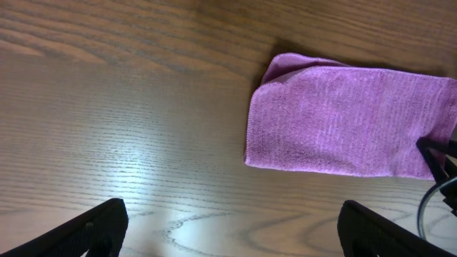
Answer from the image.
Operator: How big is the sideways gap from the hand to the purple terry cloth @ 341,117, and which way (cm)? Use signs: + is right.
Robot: +15.0
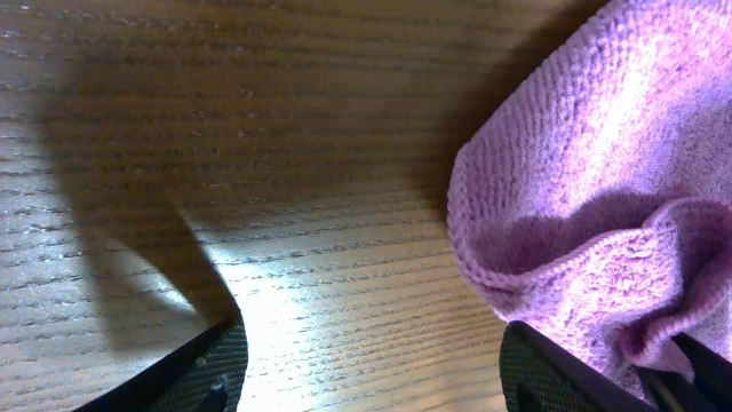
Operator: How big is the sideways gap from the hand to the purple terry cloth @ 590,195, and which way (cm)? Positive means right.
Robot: +6.7
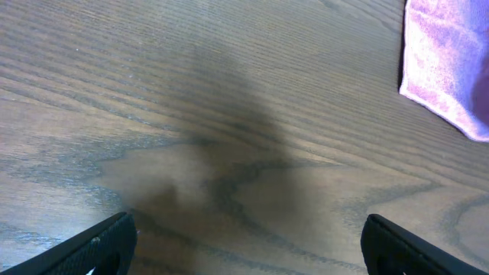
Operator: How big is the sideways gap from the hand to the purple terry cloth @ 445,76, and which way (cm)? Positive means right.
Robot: +23.7
